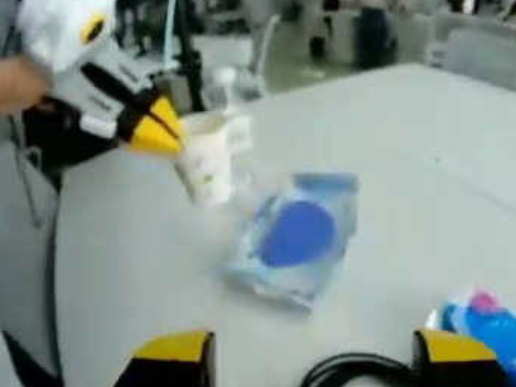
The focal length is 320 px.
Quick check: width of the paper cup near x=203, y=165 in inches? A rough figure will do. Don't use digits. Two inches
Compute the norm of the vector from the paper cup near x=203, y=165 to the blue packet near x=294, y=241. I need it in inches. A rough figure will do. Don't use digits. Five inches
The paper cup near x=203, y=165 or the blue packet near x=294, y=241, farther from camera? The blue packet
